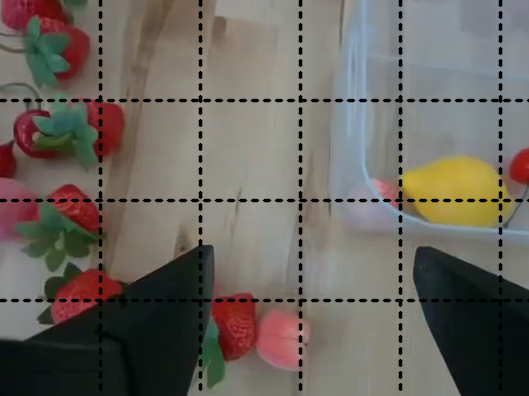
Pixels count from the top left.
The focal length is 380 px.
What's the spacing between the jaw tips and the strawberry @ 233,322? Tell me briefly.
roughly 9.4 cm

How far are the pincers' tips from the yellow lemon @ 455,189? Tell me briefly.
12.8 cm in a straight line.

